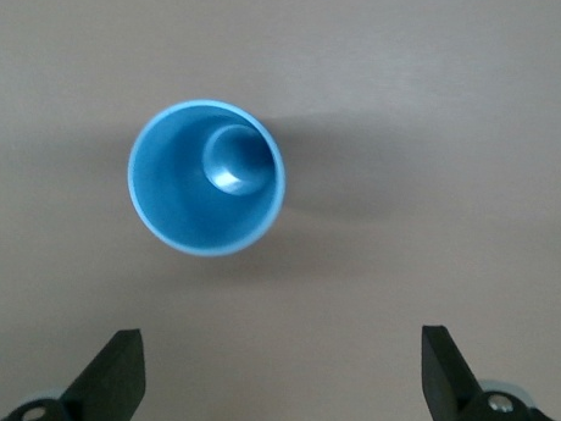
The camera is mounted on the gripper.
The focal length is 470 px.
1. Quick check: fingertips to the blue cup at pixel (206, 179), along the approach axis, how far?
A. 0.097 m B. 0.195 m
B
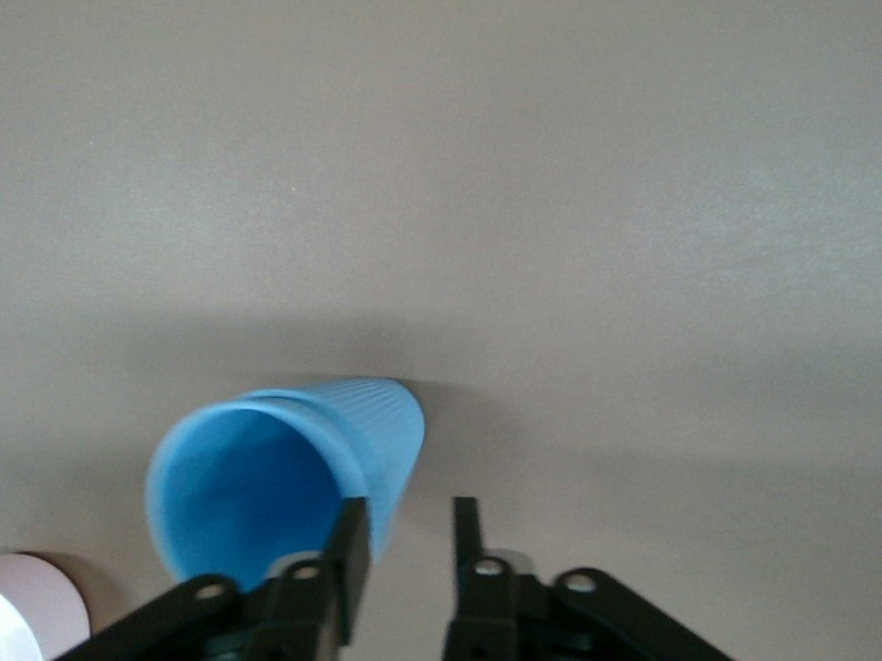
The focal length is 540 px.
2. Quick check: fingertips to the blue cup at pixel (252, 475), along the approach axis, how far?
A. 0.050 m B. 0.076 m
A
